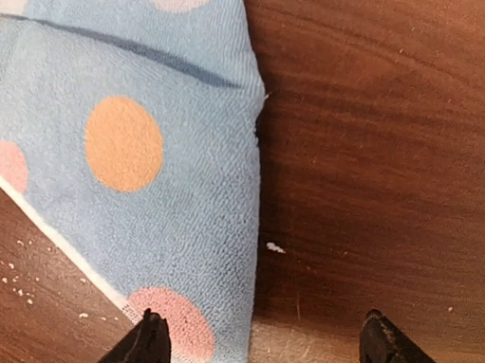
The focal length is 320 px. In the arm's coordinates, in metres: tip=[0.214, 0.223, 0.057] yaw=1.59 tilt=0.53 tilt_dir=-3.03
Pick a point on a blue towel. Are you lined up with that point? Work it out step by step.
Blue towel: pixel (106, 88)
Spot straight below the gripper: (269, 288)
Error right in the image ≈ -0.071 m
Error up in the image ≈ 0.092 m
Image right, in the arm's axes = (cos(yaw), sin(yaw)) = (cos(1.59), sin(1.59)) = (-0.019, 1.000)
Image up, in the arm's axes = (-sin(yaw), cos(yaw)) = (-1.000, -0.019)
Move = error right × image right + error up × image up = -0.071 × (-0.019, 1.000) + 0.092 × (-1.000, -0.019) = (-0.091, -0.073) m
Goal = tip + move = (0.214, 0.223) + (-0.091, -0.073) = (0.123, 0.150) m
Length of the move = √((-0.091)² + (-0.073)²) = 0.117 m
Lined up (within 0.02 m)? 0.117 ≥ 0.02, so no
